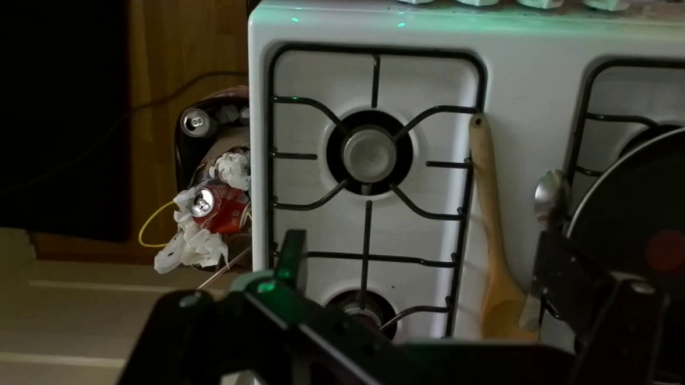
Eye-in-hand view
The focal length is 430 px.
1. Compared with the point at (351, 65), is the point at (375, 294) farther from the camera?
yes
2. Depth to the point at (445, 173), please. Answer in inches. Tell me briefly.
Looks like 19.6 inches.
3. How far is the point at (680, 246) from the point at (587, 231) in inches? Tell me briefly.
4.6 inches
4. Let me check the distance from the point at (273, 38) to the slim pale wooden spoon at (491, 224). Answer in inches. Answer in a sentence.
It's about 12.3 inches.
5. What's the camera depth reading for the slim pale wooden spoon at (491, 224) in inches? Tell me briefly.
Estimated at 18.8 inches.
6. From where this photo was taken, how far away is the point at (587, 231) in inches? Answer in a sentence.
I'd estimate 16.9 inches.
